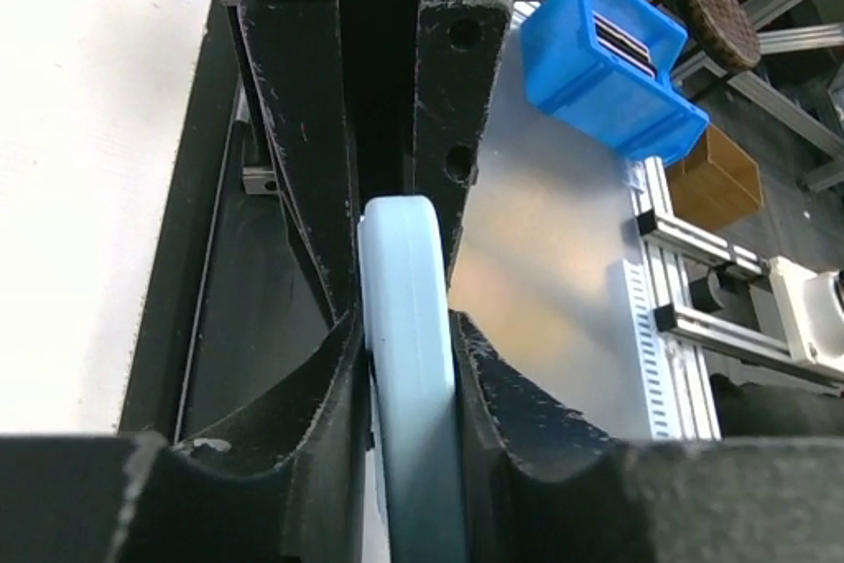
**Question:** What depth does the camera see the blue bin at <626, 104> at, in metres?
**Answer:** ~0.757 m

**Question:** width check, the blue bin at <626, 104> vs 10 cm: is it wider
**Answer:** yep

